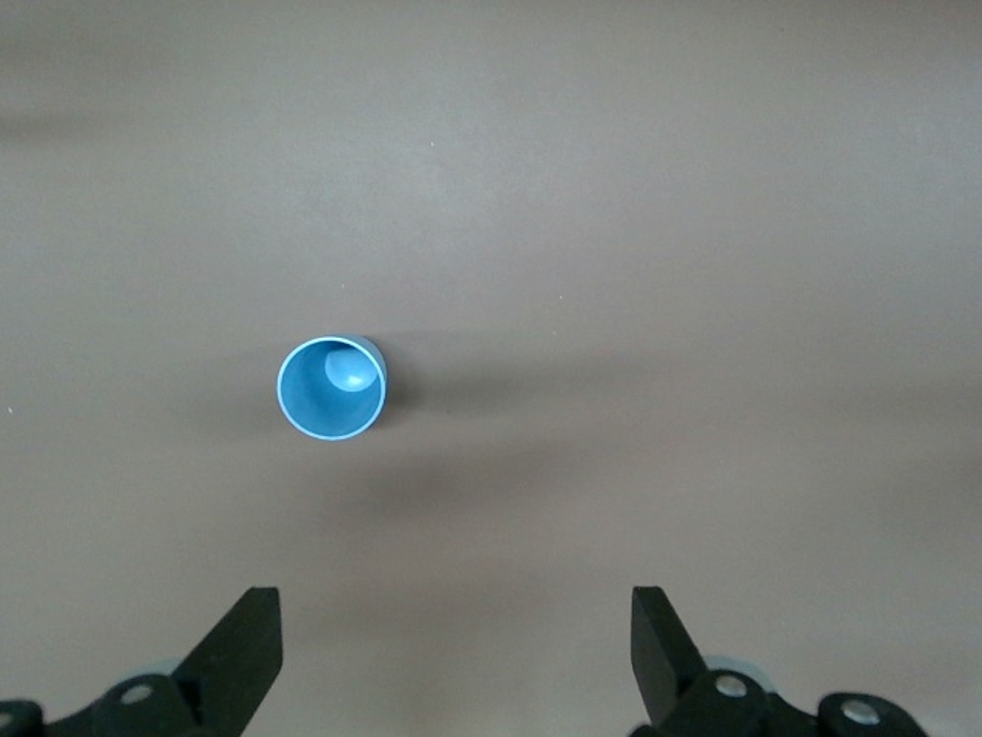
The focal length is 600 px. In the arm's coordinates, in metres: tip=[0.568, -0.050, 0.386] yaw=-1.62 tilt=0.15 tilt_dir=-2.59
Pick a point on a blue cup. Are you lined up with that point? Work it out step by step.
Blue cup: at (332, 376)
Where the gripper would land: (448, 356)
Error right in the image ~ -0.103 m
Error up in the image ~ -0.013 m
Image right, in the arm's axes = (cos(yaw), sin(yaw)) = (cos(-1.62), sin(-1.62)) = (-0.049, -0.999)
Image up, in the arm's axes = (-sin(yaw), cos(yaw)) = (0.999, -0.049)
Move = error right * image right + error up * image up = -0.103 * (-0.049, -0.999) + (-0.013) * (0.999, -0.049) = (-0.008, 0.104) m
New position = tip + move = (0.568, -0.050) + (-0.008, 0.104) = (0.560, 0.054) m
Distance to move = sqrt((-0.008)**2 + 0.104**2) = 0.104 m
Lined up (within 0.02 m)? 0.104 >= 0.02, so no
